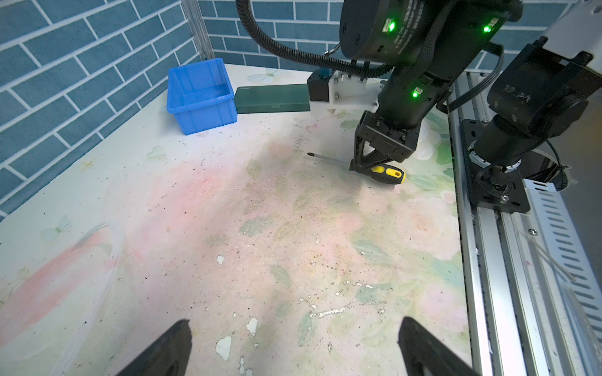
Am I, at my fingertips, closer than 60 centimetres to the screwdriver at (385, 174)?
Yes
